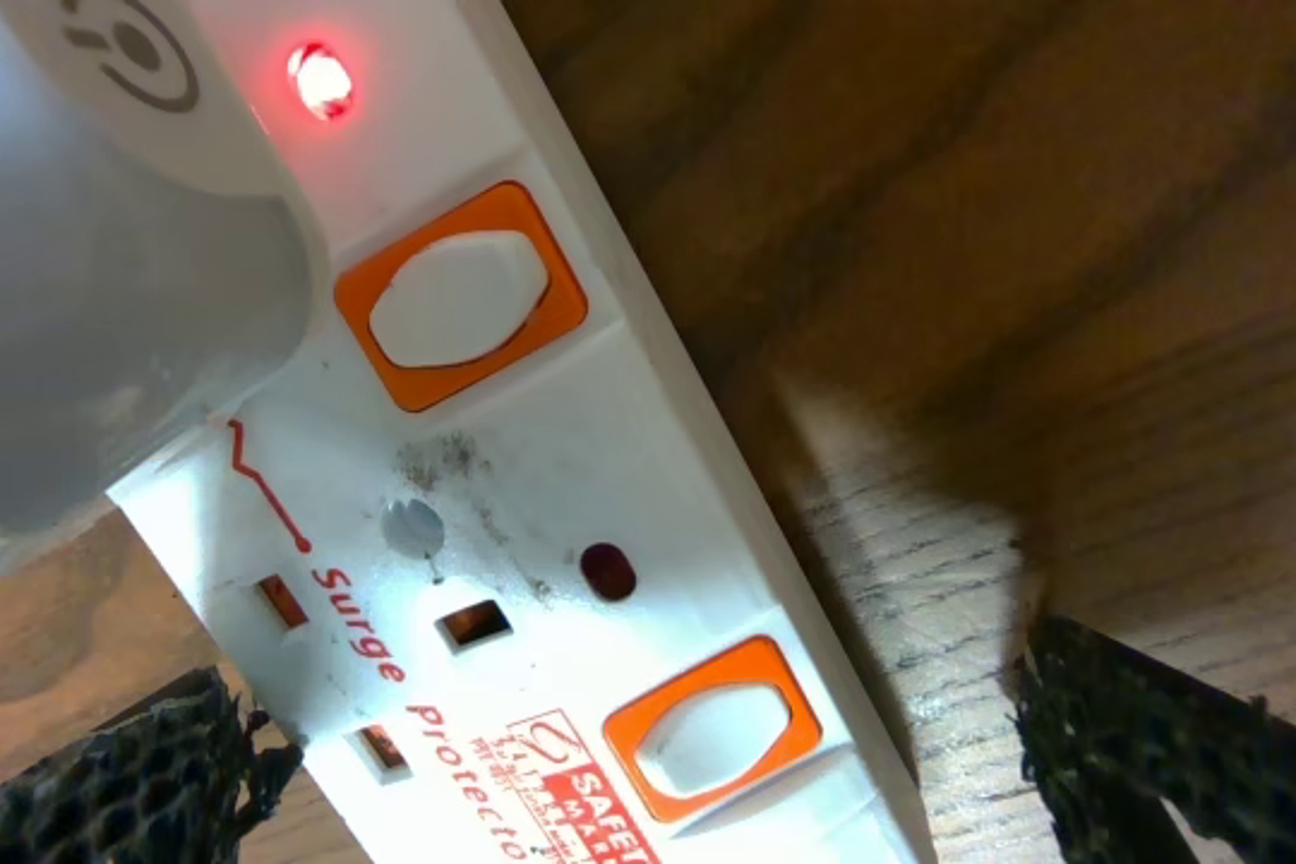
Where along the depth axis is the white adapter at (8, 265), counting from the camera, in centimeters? approximately 4 centimeters
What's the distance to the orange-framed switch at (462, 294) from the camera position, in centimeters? approximately 7 centimeters
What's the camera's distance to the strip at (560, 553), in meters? approximately 0.08 meters
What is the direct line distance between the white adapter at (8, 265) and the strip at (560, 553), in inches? approximately 2 inches
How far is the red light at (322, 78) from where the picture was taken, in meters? approximately 0.07 meters
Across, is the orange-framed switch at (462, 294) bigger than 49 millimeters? no
